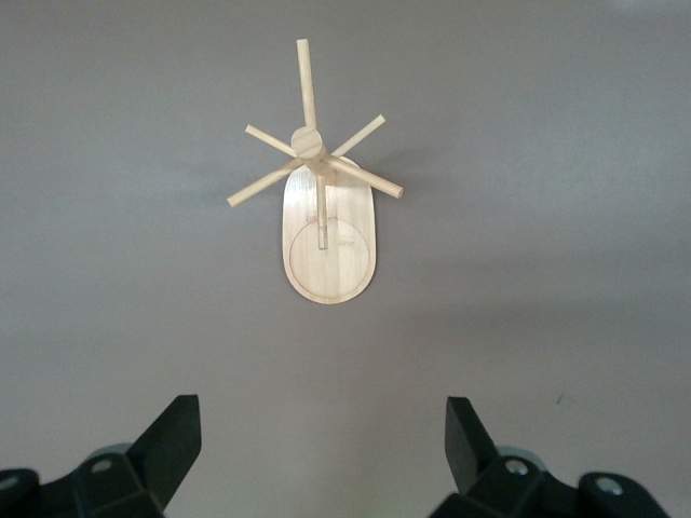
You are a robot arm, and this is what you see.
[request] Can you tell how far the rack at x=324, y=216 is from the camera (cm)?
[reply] 45.5 cm.
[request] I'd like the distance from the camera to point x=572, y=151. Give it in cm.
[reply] 61.2 cm.
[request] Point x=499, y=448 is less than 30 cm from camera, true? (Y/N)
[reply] N.
